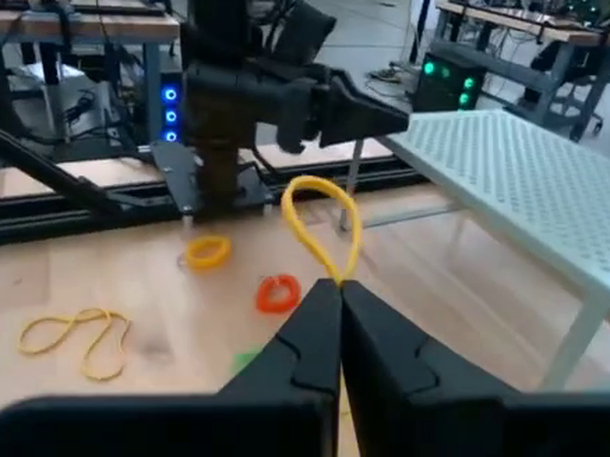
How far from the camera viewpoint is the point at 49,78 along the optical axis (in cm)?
249.4

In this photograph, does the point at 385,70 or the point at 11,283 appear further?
the point at 385,70

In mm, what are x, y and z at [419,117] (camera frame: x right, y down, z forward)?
(135, -131, 538)

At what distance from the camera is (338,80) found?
398 millimetres

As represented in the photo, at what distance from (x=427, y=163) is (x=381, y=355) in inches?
14.87

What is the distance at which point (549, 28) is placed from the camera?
2794mm

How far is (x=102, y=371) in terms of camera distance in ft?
1.214

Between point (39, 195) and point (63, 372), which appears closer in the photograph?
point (63, 372)

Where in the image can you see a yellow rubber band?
[323,226]

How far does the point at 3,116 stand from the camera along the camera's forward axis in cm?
166.5

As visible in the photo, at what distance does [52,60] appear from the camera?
2.486 metres

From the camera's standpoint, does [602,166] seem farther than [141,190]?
No

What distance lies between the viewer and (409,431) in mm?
61

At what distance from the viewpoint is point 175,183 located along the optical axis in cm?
58.5

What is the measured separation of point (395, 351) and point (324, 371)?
0.013 m

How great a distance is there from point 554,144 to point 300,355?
54.1cm

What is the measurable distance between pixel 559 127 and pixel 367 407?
12.724 ft

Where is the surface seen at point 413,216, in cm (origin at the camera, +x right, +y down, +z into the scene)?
(15.2, -1.7, 63.8)
